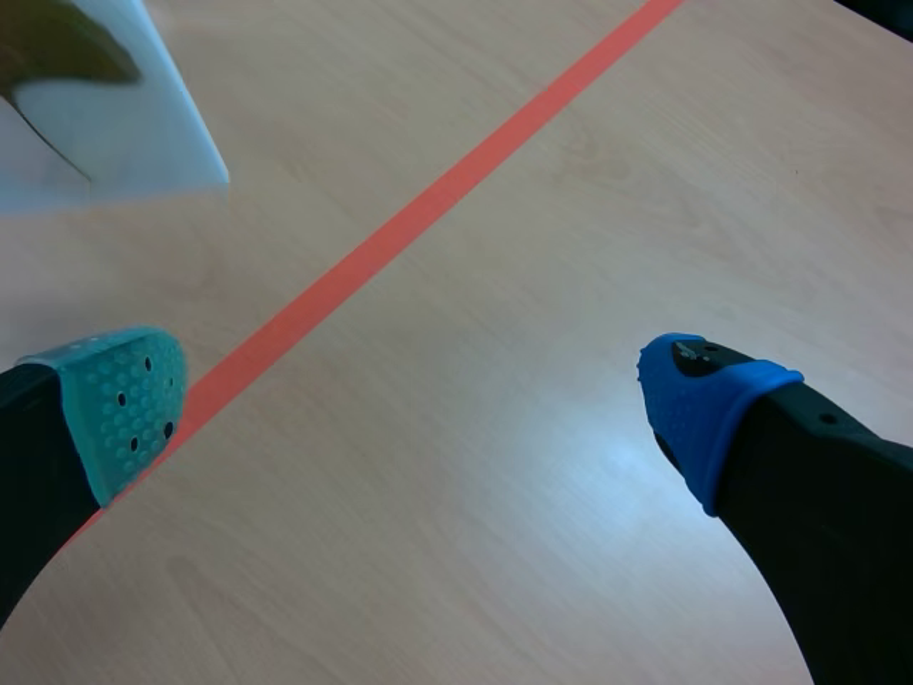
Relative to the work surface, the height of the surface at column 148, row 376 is one hundred seventy-five millimetres.
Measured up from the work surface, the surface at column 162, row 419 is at one hundred sixty-seven millimetres.
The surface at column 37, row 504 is one hundred eighty-six millimetres above the work surface.
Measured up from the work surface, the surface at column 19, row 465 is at one hundred ninety-two millimetres.
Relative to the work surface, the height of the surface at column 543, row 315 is zero millimetres.
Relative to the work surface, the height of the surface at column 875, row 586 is two hundred fourteen millimetres.
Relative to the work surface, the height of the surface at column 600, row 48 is zero millimetres.
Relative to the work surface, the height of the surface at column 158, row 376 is one hundred seventy-two millimetres.
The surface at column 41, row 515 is one hundred eighty-four millimetres above the work surface.
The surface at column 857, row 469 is two hundred seventeen millimetres above the work surface.
